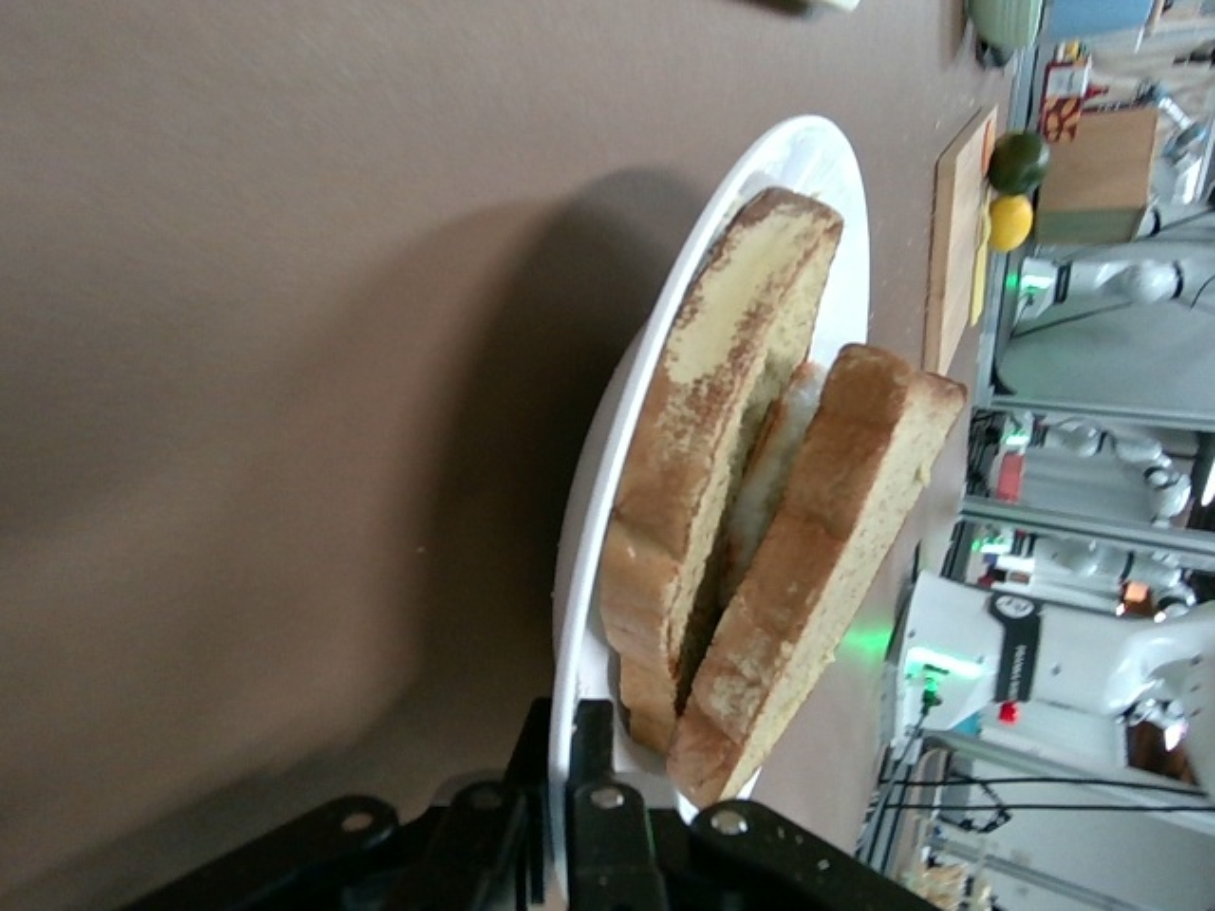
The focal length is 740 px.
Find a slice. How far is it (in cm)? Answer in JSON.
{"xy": [745, 321], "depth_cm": 13.0}
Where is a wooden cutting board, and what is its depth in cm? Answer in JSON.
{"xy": [959, 200], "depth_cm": 70.8}
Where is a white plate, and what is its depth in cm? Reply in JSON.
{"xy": [803, 156], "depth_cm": 16.8}
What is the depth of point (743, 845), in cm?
10.3
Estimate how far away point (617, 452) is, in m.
0.117
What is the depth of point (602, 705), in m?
0.155
